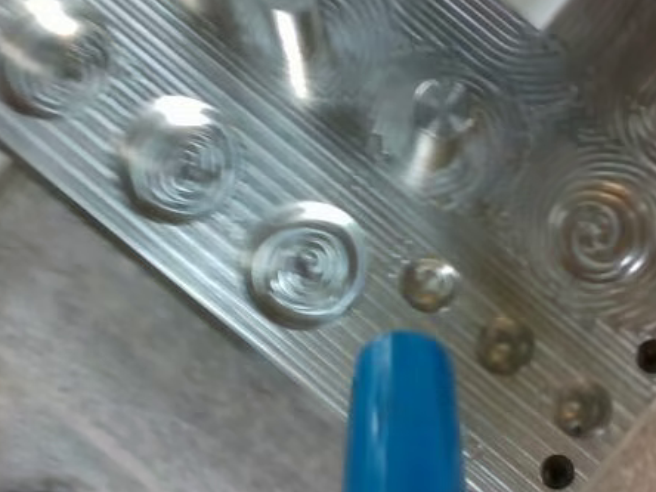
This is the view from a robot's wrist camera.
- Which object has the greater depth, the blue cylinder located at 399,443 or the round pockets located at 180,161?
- the round pockets
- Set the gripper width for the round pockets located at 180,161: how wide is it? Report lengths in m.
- 0.035 meters
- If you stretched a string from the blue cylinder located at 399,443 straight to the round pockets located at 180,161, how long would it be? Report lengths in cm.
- 19.2 centimeters
